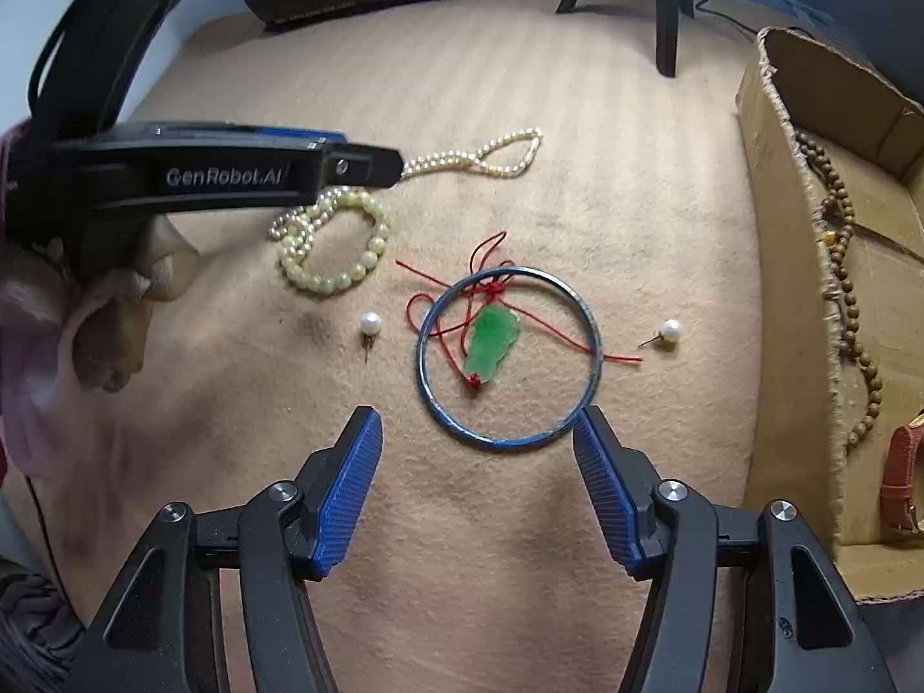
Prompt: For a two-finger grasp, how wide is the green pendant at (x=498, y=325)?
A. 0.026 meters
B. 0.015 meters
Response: B. 0.015 meters

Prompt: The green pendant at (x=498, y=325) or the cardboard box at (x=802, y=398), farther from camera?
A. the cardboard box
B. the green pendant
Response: B. the green pendant

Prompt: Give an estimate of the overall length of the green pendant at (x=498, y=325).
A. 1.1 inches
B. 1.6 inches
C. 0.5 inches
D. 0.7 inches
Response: A. 1.1 inches

